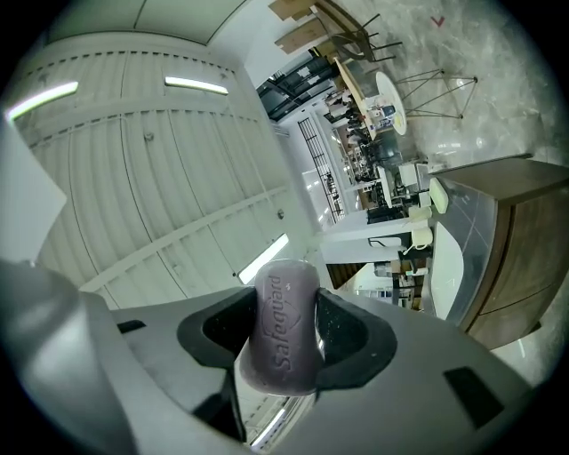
Say the depth of the point at (350, 185). [m]
7.85
If I'm looking through this camera, how far away is the point at (170, 247) in m?
1.25
Estimate the distance between the camera and the point at (299, 235). [m]
3.38
